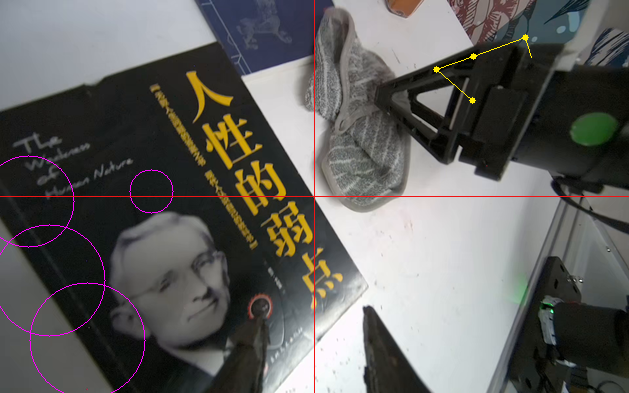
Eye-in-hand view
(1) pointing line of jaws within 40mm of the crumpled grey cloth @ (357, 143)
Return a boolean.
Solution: False
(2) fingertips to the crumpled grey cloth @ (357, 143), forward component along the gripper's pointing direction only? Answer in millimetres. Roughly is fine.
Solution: 146mm
